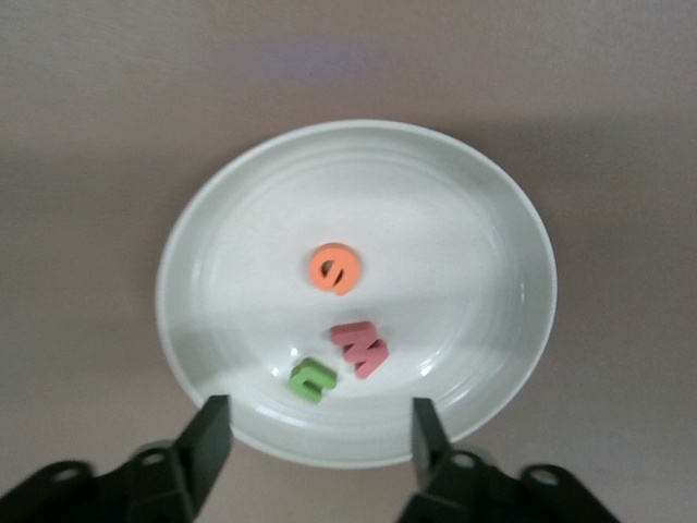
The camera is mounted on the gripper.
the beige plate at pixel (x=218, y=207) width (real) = 19.5 cm
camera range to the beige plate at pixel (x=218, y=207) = 19.3 cm
